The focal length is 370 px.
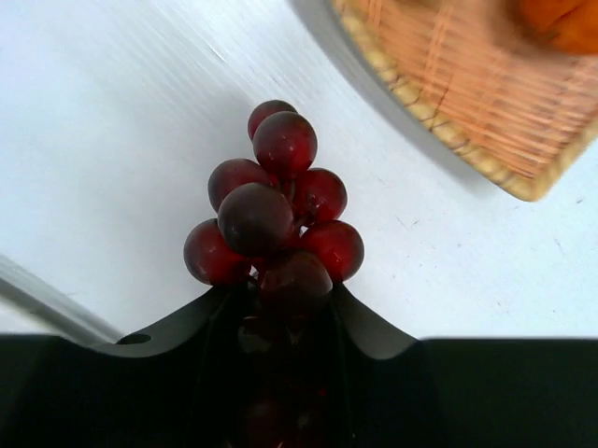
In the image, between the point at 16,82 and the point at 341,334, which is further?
the point at 16,82

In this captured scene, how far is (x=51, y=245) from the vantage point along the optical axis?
0.263 meters

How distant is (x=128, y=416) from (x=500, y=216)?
26.0 cm

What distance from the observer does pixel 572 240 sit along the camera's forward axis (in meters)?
0.257

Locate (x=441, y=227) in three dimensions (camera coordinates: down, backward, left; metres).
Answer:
(-0.002, -0.253, -0.098)

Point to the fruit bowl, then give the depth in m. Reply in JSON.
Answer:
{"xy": [458, 84], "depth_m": 0.194}

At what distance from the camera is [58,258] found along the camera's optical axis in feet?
0.878

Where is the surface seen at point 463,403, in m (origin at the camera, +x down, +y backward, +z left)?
(0.015, -0.031, -0.014)

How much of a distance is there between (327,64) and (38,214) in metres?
0.219

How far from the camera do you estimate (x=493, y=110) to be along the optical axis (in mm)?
198

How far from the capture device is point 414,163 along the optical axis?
23.3 cm

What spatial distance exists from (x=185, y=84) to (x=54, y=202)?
0.410ft

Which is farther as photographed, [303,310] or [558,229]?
[558,229]

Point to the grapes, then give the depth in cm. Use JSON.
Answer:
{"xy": [280, 205], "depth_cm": 10.8}

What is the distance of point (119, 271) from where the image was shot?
0.272 meters

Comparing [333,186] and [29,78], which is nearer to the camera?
[333,186]

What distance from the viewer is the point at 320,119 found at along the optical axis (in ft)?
0.729

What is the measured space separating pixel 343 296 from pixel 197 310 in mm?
41

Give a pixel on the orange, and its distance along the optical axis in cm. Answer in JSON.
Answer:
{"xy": [561, 19], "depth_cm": 17.6}

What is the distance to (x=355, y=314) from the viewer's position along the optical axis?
9.3 cm
